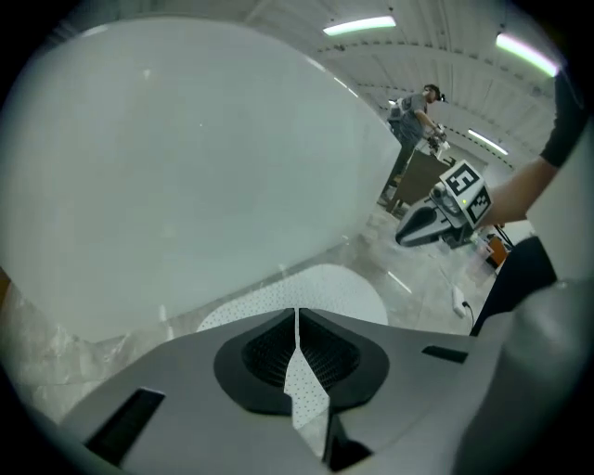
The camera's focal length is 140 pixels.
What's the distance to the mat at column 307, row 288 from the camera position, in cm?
49.2cm

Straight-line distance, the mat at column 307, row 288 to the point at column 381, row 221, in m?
1.059m

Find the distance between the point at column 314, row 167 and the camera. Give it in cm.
33.5cm

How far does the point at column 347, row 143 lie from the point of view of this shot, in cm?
34.4cm

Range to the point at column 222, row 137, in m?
0.178m

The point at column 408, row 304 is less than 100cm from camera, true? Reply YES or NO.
YES

